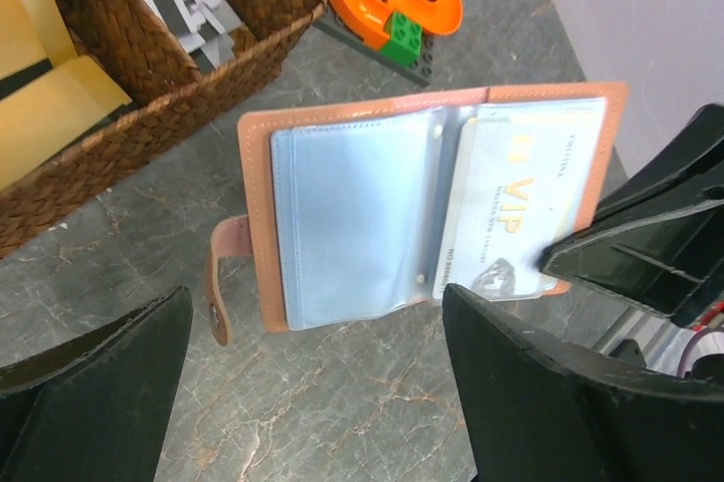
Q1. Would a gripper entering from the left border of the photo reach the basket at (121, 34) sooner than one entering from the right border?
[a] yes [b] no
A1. a

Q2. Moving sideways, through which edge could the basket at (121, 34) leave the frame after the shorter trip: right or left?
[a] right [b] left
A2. b

